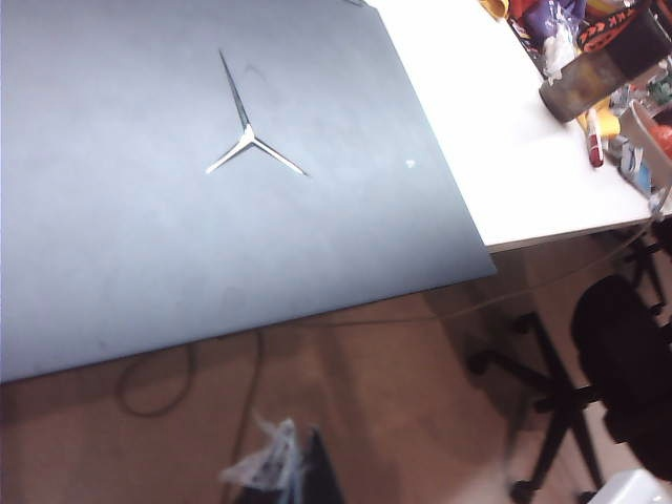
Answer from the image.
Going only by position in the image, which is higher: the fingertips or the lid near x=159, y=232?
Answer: The lid near x=159, y=232 is higher in the image.
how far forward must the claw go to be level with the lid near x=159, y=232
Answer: Roughly 0.106 m.
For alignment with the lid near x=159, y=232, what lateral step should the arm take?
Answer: 0.066 m left or so.
